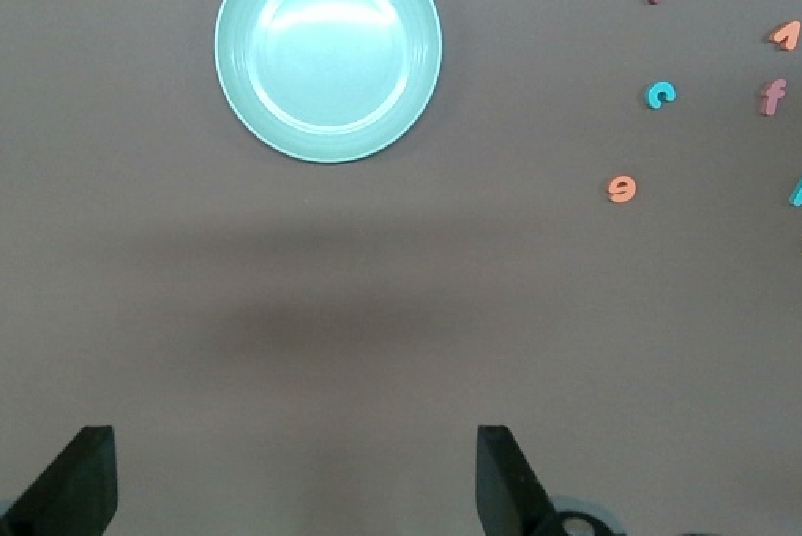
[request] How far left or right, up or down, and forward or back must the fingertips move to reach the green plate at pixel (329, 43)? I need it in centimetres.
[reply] 0.3 to the right, 17.4 up, 39.7 forward
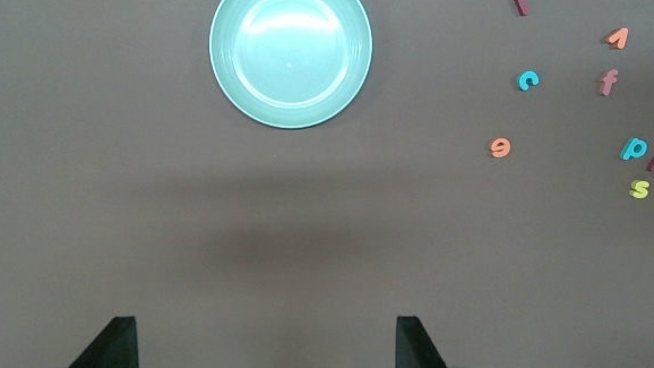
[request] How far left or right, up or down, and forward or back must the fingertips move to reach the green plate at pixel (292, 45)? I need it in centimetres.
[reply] 0.6 to the right, 17.0 up, 39.9 forward
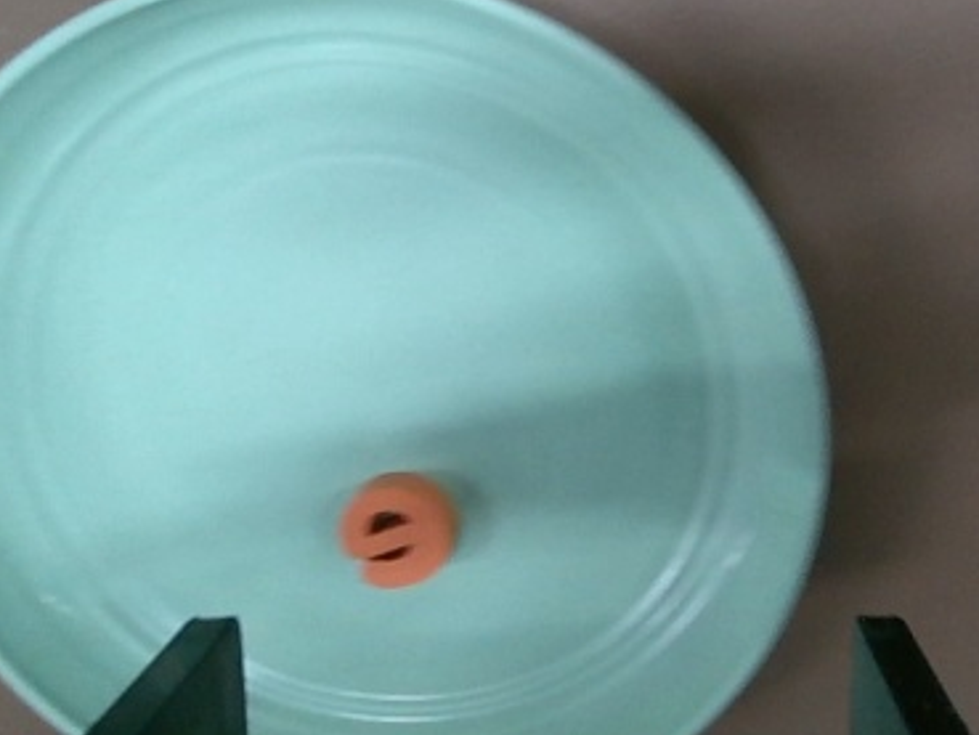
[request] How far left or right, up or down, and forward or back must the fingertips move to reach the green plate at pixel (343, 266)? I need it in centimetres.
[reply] 4.7 to the left, 5.4 up, 5.8 forward
